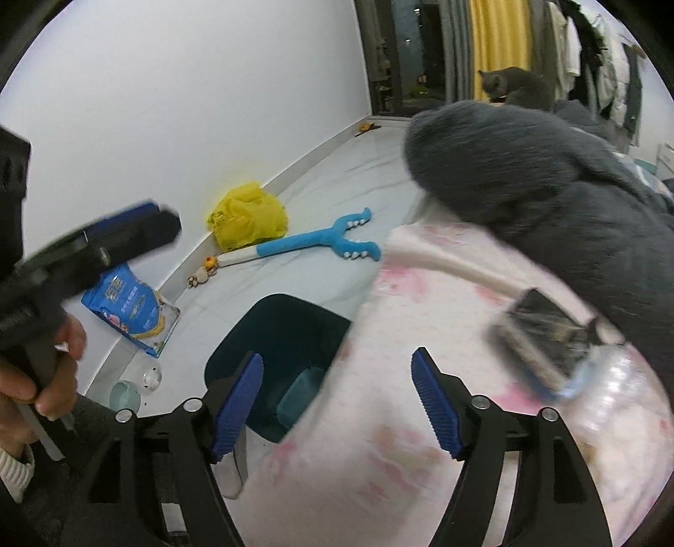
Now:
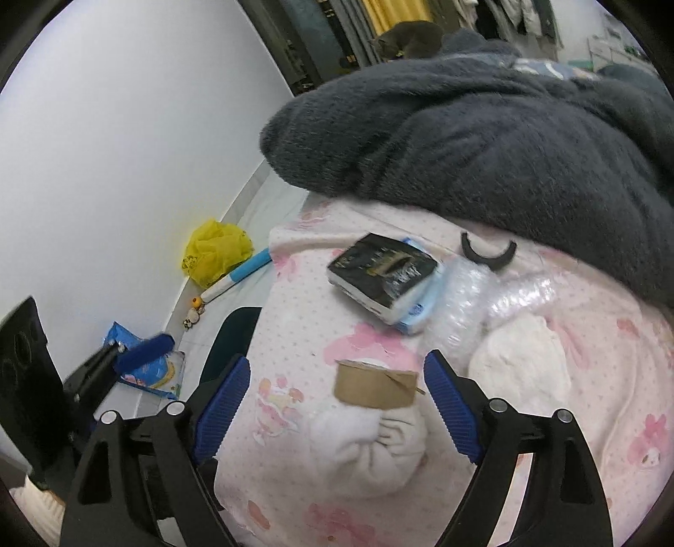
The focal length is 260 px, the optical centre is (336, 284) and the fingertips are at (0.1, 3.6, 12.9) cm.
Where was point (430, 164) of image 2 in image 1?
[585, 239]
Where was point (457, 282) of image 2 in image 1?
[617, 369]
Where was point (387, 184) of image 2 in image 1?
[535, 237]
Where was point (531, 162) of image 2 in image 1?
[653, 276]
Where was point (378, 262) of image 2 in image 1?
[553, 326]
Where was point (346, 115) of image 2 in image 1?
[537, 153]
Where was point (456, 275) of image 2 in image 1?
[616, 362]
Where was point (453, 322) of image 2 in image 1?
[608, 403]
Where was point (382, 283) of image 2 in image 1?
[562, 352]
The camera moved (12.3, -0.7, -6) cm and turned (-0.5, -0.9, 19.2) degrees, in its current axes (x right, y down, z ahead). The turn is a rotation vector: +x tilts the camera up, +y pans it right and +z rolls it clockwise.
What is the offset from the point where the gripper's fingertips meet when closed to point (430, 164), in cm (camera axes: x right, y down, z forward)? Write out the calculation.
Match in image 1: (585, 239)
Lens distortion: too large to triangulate
Depth ~ 21.3 cm
Right of the camera ~ 8.8 cm
Down from the camera ~ -11.2 cm
From the fingertips = (right, down, depth) - fingertips = (8.8, -11.2, 21.3) - (0.1, 3.6, 12.9) = (8.7, -14.8, 8.4) cm
Is that point where the fingertips would close? no
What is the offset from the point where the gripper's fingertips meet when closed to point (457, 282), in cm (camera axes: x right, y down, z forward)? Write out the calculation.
Match in image 1: (617, 369)
Lens distortion: too large to triangulate
Depth ~ 14.4 cm
Right of the camera ~ 7.3 cm
Down from the camera ~ -0.1 cm
From the fingertips = (right, down, depth) - fingertips = (7.3, -0.1, 14.4) - (0.1, 3.6, 12.9) = (7.2, -3.7, 1.5) cm
Is that point where the fingertips would close? no
